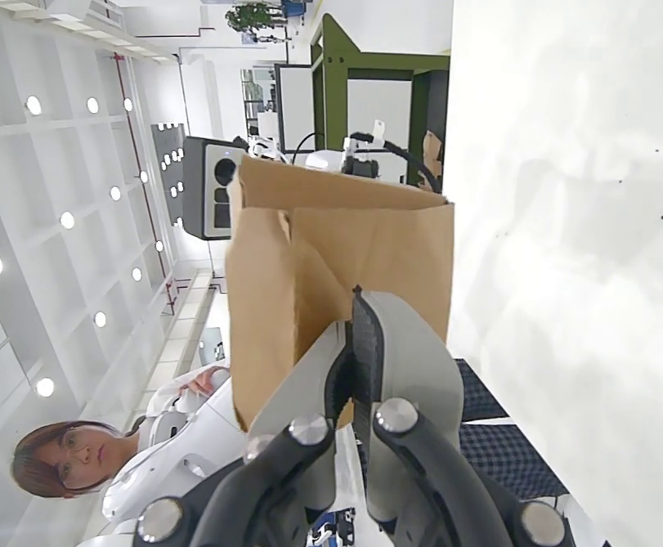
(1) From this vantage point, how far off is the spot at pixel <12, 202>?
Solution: Approx. 448.5 centimeters
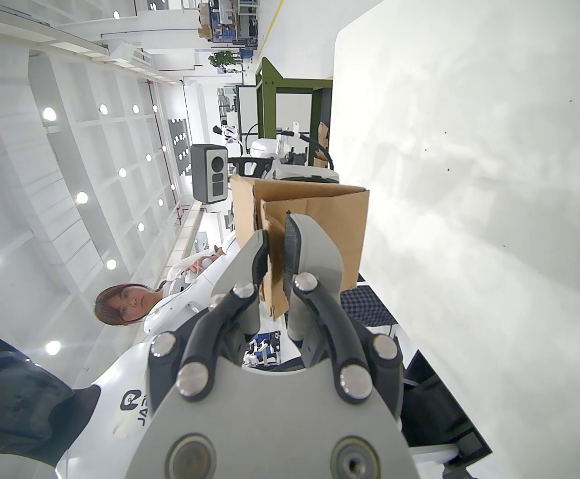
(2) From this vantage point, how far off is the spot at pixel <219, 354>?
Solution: Approx. 6.6 centimeters
